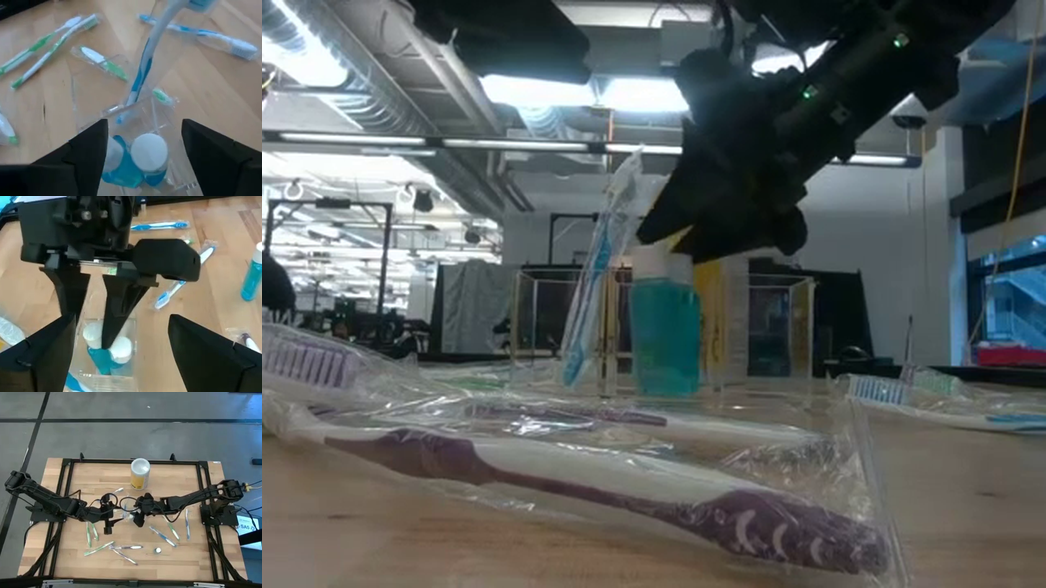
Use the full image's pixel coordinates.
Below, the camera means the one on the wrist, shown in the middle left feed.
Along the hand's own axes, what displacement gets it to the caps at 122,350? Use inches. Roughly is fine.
right by 0 inches, down by 3 inches and forward by 3 inches

